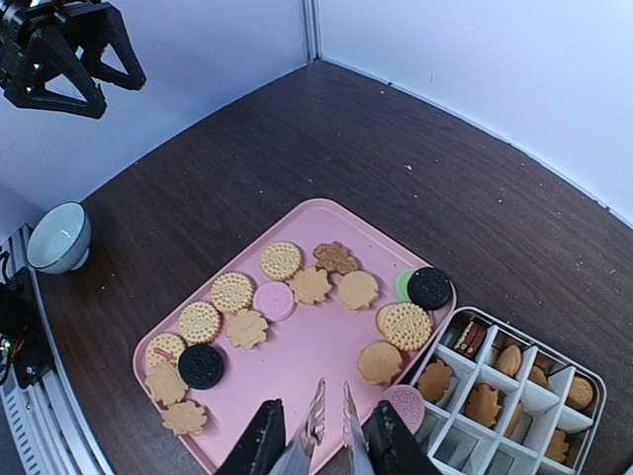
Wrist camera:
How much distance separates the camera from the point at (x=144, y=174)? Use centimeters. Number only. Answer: 49.4
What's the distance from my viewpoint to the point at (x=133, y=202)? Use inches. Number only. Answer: 18.0
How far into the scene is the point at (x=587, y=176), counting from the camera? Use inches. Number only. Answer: 16.8
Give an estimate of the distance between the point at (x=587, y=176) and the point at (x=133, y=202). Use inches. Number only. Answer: 28.7
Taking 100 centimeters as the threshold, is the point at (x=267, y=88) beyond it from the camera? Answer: No.
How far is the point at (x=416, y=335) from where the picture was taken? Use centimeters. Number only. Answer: 30.2
